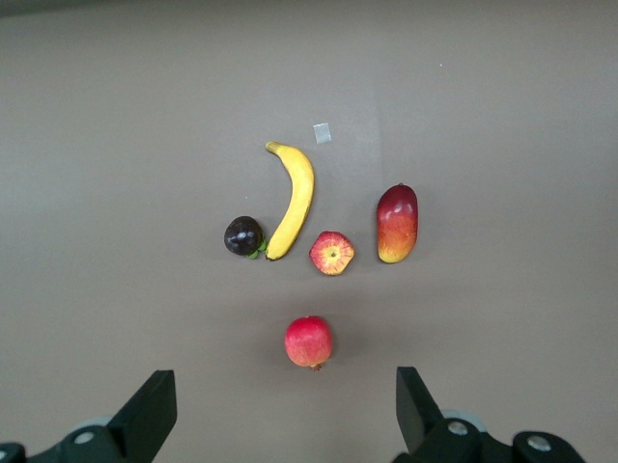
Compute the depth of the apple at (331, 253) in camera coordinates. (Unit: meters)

about 0.562 meters

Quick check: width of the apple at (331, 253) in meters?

about 0.061 meters

